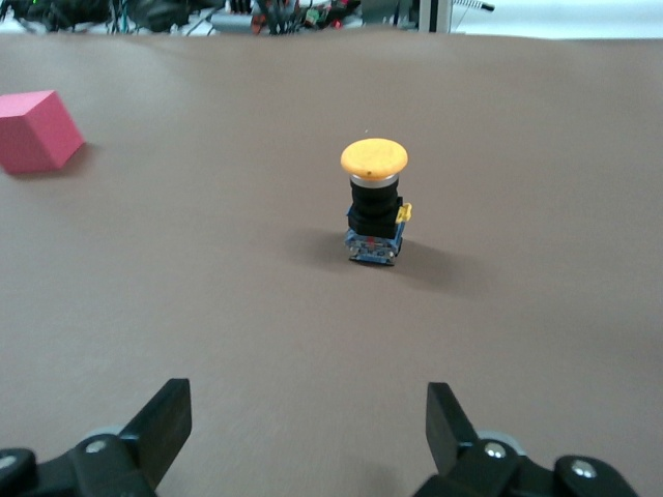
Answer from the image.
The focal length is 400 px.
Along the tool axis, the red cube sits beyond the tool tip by 23 cm.
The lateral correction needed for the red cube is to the left.
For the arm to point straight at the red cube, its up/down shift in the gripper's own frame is 15 cm up.
